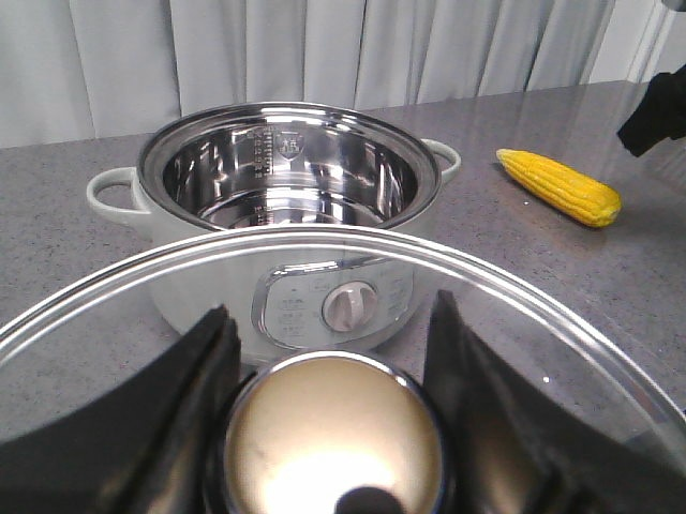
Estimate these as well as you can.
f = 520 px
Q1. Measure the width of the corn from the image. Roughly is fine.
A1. Roughly 5 cm.

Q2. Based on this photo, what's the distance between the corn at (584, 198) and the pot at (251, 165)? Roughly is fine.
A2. Roughly 38 cm.

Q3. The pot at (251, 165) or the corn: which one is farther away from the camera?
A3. The corn.

